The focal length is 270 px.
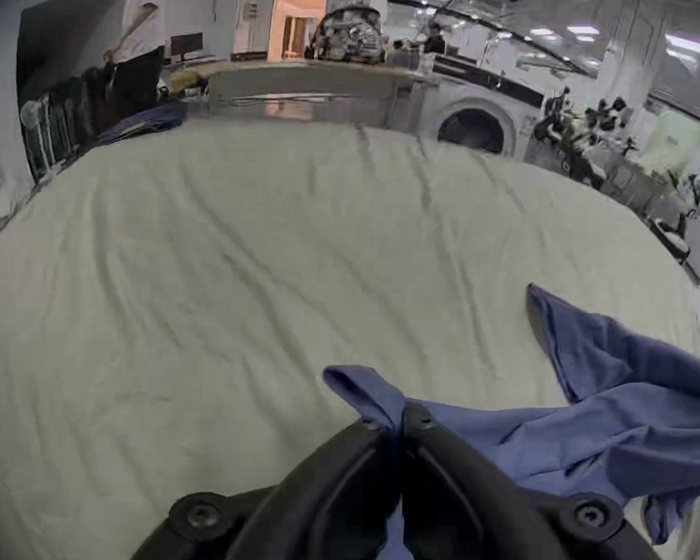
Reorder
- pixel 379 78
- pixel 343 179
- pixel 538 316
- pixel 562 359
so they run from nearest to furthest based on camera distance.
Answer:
pixel 562 359, pixel 538 316, pixel 343 179, pixel 379 78

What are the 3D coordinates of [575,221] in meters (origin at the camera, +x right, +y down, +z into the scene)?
(0.496, -0.136, 0.454)

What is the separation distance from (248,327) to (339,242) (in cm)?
14.2

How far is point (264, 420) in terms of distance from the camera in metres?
0.172

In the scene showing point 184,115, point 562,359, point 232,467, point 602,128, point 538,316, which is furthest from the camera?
point 602,128

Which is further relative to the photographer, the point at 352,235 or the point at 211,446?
the point at 352,235

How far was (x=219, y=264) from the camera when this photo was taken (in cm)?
26.6

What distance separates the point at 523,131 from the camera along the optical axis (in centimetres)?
103.8

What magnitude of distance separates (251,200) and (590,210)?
81.8 cm

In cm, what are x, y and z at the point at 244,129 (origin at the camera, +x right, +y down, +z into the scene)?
(-26.8, -36.1, 57.5)

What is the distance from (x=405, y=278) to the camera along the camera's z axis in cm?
28.2

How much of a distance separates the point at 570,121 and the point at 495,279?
7.234 metres

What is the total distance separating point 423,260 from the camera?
11.98 inches

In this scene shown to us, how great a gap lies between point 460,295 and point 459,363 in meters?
0.083

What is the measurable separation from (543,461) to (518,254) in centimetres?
29.3

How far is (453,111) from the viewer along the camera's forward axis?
3.466 ft

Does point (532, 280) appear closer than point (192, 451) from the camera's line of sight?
No

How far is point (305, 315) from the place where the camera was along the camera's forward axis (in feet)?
0.776

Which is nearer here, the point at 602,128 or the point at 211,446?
the point at 211,446

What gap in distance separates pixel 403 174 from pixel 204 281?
0.378 metres

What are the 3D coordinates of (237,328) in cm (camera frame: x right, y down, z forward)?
(-9.6, 4.0, 22.0)

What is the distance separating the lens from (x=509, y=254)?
33.4 cm

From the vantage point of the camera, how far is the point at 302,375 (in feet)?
0.655
